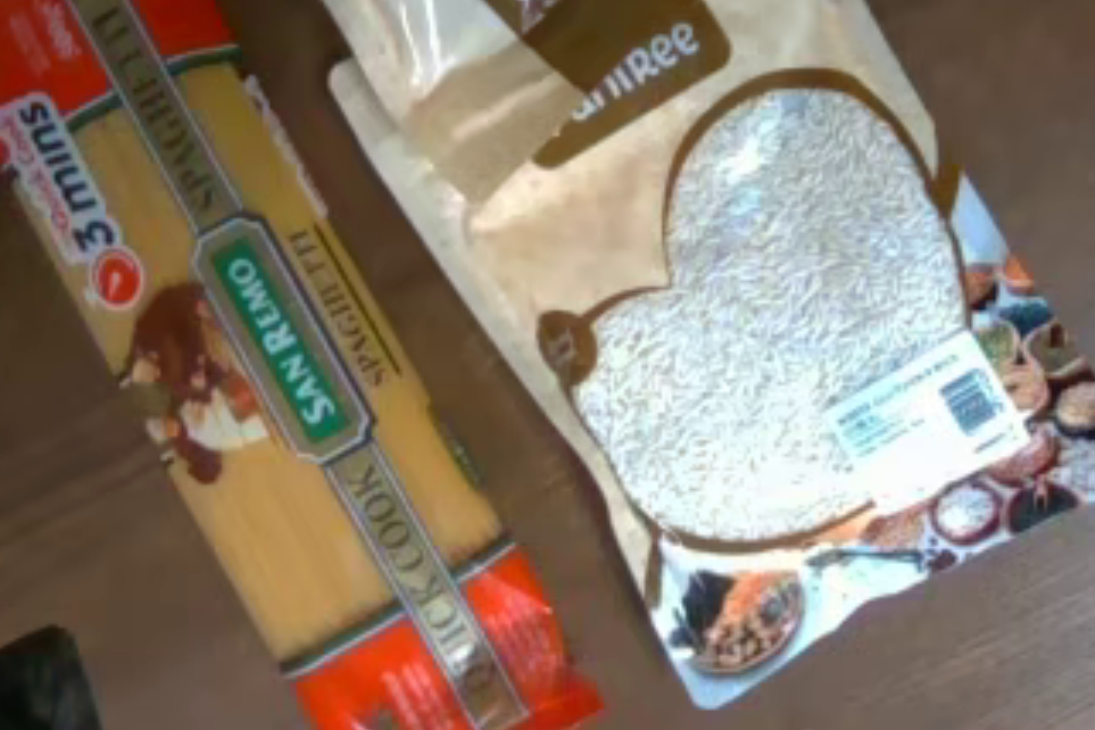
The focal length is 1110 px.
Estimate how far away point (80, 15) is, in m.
0.341
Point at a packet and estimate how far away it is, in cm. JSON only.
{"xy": [73, 32], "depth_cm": 34.1}
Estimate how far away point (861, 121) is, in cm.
33.6
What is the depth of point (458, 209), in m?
0.346
